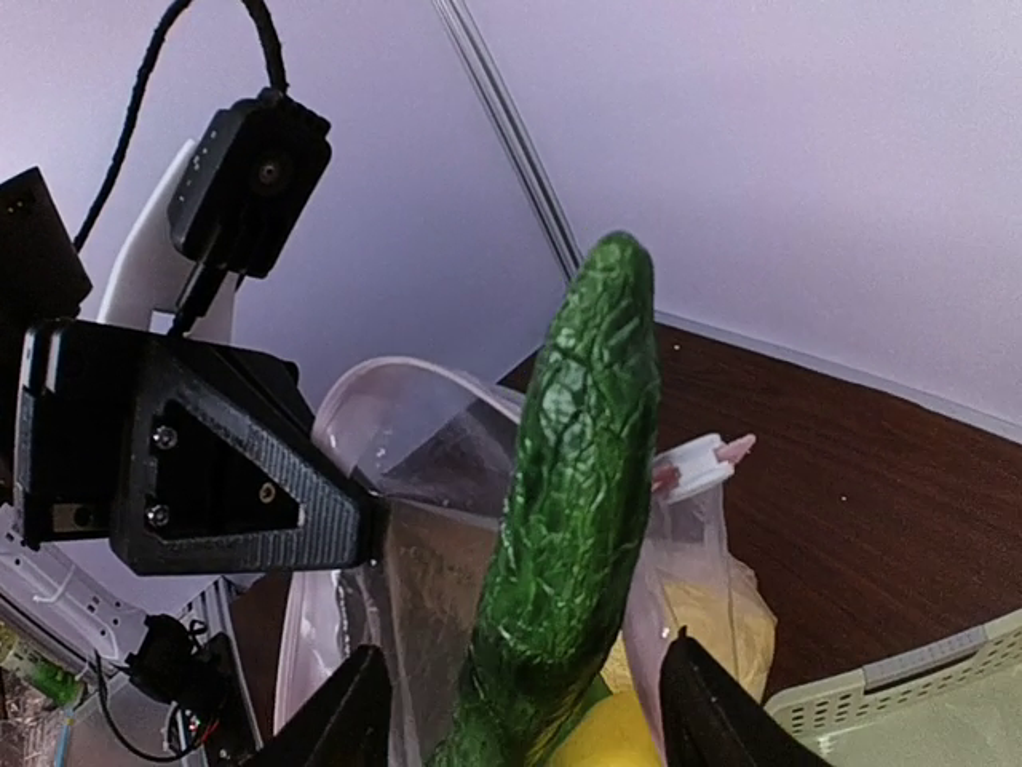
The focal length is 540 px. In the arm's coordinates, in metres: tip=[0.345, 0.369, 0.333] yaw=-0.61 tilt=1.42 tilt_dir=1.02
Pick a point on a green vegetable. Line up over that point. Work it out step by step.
Green vegetable: pixel (554, 592)
Where the gripper would land: (527, 670)
Gap right in the picture ≈ 0.016 m
Gap up in the picture ≈ -0.004 m
Picture right, in the arm's axes = (cos(yaw), sin(yaw)) = (cos(-0.61), sin(-0.61)) = (0.820, -0.573)
Picture up, in the arm's axes = (-sin(yaw), cos(yaw)) = (0.573, 0.820)
Move = gap right * picture right + gap up * picture up = 0.016 * (0.820, -0.573) + (-0.004) * (0.573, 0.820) = (0.011, -0.012) m
Goal = tip + move = (0.345, 0.369) + (0.011, -0.012) = (0.356, 0.357) m
Distance to move = sqrt(0.011^2 + (-0.012)^2) = 0.016 m
Already lined up (within 0.02 m)? 0.016 < 0.02, so yes
